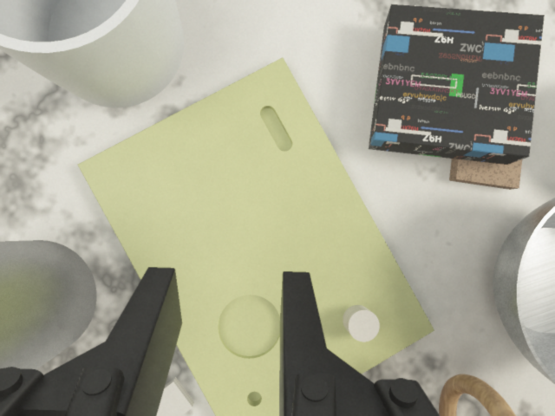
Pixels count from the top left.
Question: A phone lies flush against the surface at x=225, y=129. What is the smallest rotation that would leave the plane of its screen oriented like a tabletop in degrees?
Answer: 0

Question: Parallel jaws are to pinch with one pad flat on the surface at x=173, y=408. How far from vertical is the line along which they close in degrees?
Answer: 0

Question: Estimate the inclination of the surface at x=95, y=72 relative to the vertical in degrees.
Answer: 1

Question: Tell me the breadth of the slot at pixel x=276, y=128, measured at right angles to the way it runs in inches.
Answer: 0.4

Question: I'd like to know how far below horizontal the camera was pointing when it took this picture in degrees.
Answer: 86

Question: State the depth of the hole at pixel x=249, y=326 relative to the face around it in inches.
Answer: 0.2

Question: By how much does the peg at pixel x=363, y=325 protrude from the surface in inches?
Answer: 0.6

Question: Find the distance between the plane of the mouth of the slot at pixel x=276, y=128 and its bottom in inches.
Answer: 0.2

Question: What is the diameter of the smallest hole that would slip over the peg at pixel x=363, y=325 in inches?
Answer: 0.7

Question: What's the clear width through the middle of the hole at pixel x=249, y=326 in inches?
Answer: 1.6

